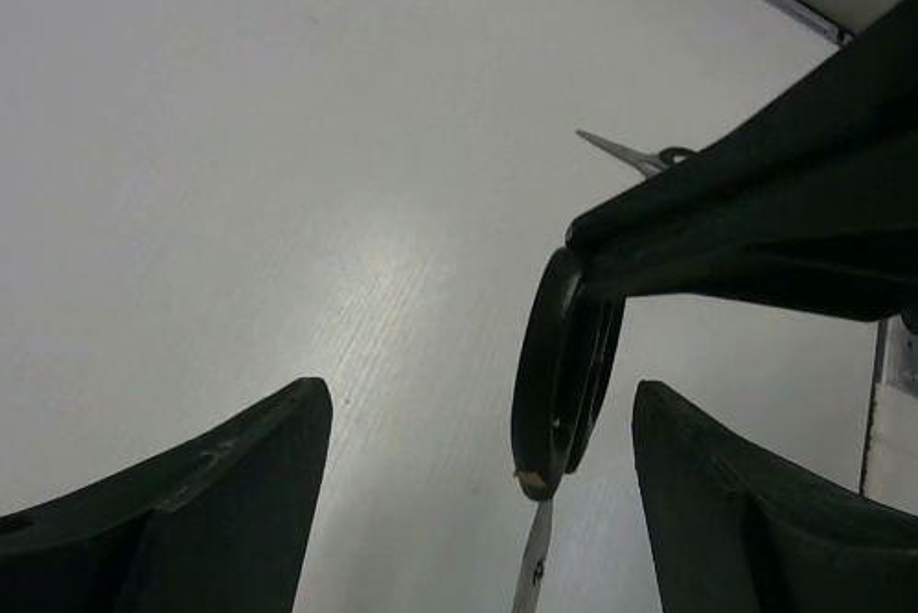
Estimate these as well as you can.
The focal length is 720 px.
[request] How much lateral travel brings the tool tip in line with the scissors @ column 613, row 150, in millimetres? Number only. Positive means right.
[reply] 86
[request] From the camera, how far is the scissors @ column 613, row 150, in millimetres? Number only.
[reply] 528
